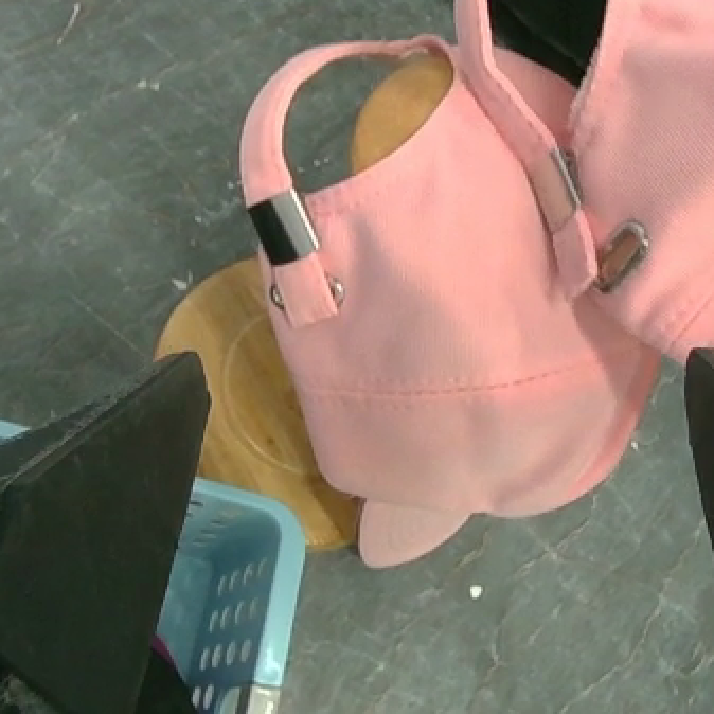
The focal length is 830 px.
Prompt: Would a small pan to the right move the basket at (231,598) closer to the edge of the picture?
Response: yes

Prompt: Moving the basket at (231,598) which way, right or left, would make it more off-centre in the picture?
Response: left

